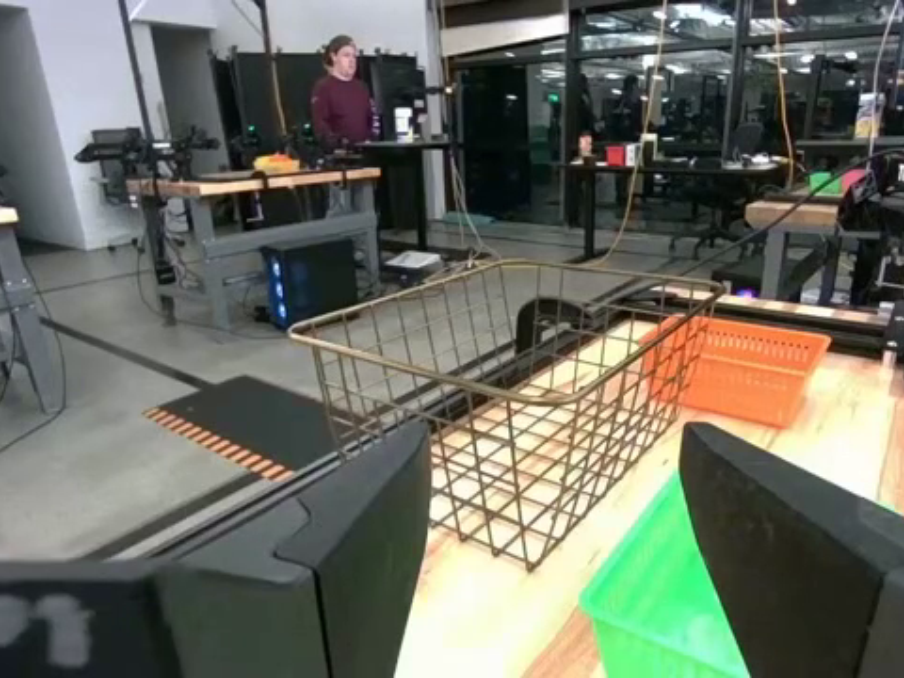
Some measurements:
Give the along-axis distance from the fingertip plane to the green basket seen at x=650, y=603.
=> 6.1 inches.
Is the green basket seen at x=650, y=603 positioned to the left or right of the gripper in this frame?
=> Right.
How much do I need to move up or down, in my own frame, to center the gripper on the green basket seen at x=650, y=603?
=> Down 7.0 inches.
